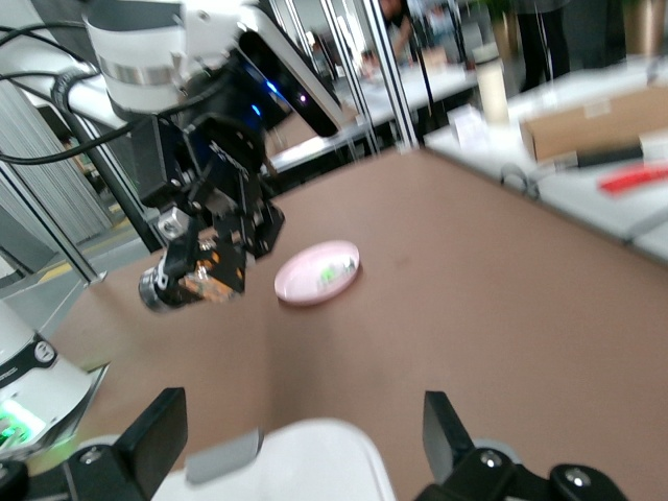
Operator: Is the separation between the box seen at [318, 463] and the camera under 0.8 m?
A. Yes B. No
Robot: A
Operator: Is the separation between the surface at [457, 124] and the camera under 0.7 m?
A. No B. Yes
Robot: A
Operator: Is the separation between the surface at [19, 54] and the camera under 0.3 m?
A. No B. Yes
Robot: A
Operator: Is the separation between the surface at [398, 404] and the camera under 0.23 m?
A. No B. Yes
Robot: A
